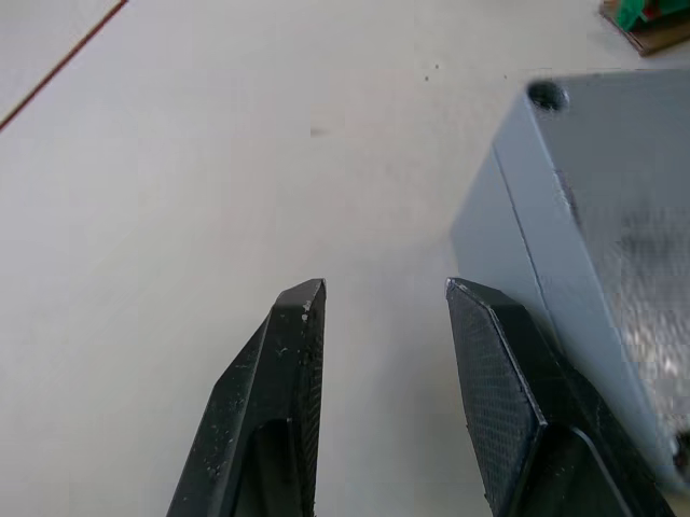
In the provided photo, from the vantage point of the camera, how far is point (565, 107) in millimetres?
78

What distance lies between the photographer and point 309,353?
0.07 metres

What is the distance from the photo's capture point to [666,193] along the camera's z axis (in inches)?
2.85

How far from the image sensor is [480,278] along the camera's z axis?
0.339 ft

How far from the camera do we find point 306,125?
14.6 centimetres

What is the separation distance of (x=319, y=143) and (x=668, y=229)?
0.10m

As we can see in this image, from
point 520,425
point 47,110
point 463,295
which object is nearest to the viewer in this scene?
point 520,425

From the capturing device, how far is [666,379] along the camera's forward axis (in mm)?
61

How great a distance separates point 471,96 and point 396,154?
0.04m

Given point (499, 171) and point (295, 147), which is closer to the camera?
point (499, 171)

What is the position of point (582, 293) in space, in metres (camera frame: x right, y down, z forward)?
(0.039, 0.006, 0.069)

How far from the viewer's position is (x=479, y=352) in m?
0.08

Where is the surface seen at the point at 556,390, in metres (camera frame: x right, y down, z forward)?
(0.031, 0.019, 0.061)

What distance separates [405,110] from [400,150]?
0.058ft

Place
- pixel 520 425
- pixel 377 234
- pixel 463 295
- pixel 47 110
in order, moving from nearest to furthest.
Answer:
1. pixel 520 425
2. pixel 463 295
3. pixel 377 234
4. pixel 47 110

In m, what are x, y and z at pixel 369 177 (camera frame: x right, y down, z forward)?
(0.008, -0.026, 0.138)

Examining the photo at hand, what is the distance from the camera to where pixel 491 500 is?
0.07 metres

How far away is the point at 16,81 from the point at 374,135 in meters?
0.14

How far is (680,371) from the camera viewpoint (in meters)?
0.06

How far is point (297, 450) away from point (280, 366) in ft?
0.04

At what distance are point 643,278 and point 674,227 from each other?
1.2cm

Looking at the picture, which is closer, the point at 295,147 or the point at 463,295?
the point at 463,295

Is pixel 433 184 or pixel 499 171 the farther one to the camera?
pixel 433 184
